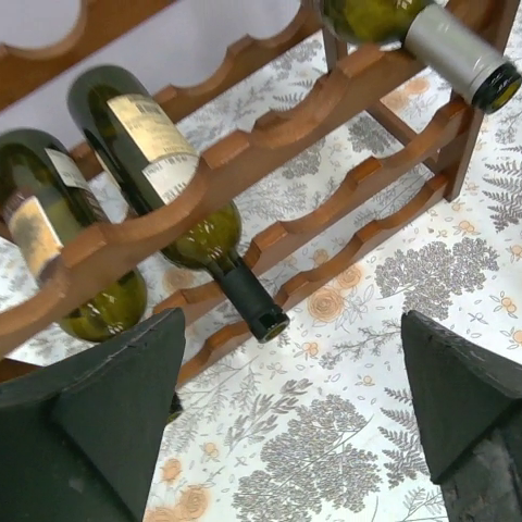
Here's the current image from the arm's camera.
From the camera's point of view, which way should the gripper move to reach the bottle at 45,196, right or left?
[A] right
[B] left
B
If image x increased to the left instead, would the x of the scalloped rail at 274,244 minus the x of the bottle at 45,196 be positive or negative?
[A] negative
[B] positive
A
